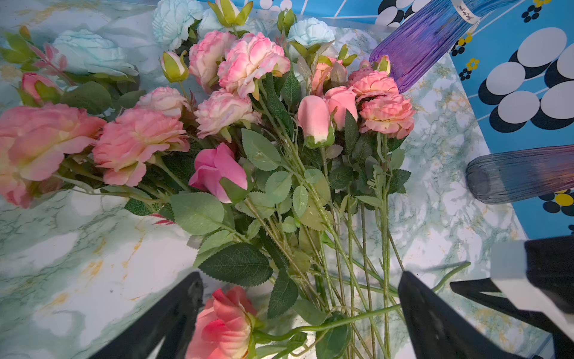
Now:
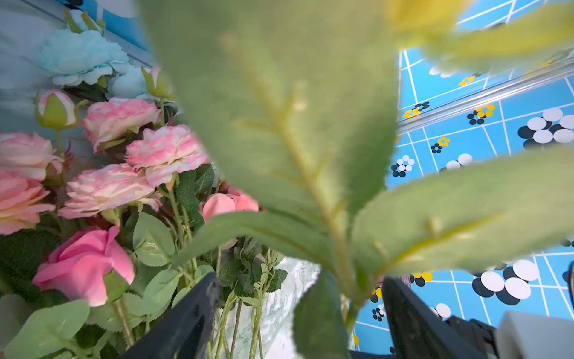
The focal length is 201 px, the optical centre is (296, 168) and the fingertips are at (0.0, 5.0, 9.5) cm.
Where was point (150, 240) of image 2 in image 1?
[258, 151]
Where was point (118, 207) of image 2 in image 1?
[229, 126]
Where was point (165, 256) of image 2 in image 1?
[274, 162]
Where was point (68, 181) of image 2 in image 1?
[194, 114]
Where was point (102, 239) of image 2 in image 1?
[211, 155]
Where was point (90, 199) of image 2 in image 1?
[208, 120]
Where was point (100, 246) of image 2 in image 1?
[210, 161]
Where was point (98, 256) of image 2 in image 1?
[211, 169]
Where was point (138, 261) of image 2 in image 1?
[254, 167]
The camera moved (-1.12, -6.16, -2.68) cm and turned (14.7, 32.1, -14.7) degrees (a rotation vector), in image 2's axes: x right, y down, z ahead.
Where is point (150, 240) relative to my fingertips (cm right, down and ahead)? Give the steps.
Same point in image 1: (258, 151)
Lens distortion: small
Without the rotation = (258, 151) rotated by (-14.7, -32.1, 14.7) degrees = (111, 176)
Shift in y = 176 − 240 = -64 px
Pixels from centre = 176 − 168 = 8 px
Depth = (focal length × move down − pixels from centre × move ahead) ÷ shift = (201 × (-6.16) − 8 × (-2.68)) ÷ (-64) = (-1238.16 − (-21.44)) ÷ (-64) = -1216.72 ÷ (-64) = 19.0 cm
Right of the camera ≈ -13.8 cm
Down from the camera ≈ 6.4 cm
Offset = (right, down, depth) − fingertips = (-13.8, 6.4, 19.0) − (0.0, 5.0, 9.5) = (-13.8, 1.4, 9.5) cm
Between the fingers? no
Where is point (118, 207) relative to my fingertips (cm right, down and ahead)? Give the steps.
Same point in image 1: (229, 126)
Lens distortion: small
Without the rotation = (229, 126) rotated by (-14.7, -32.1, 14.7) degrees = (75, 132)
Shift in y = 132 − 207 = -75 px
Pixels from centre = 132 − 168 = -36 px
Depth = (focal length × move down − pixels from centre × move ahead) ÷ shift = (201 × (-6.16) − (-36) × (-2.68)) ÷ (-75) = (-1238.16 − 96.48) ÷ (-75) = -1334.64 ÷ (-75) = 17.8 cm
Right of the camera ≈ -15.8 cm
Down from the camera ≈ 3.3 cm
Offset = (right, down, depth) − fingertips = (-15.8, 3.3, 17.8) − (0.0, 5.0, 9.5) = (-15.8, -1.7, 8.3) cm
Between the fingers? no
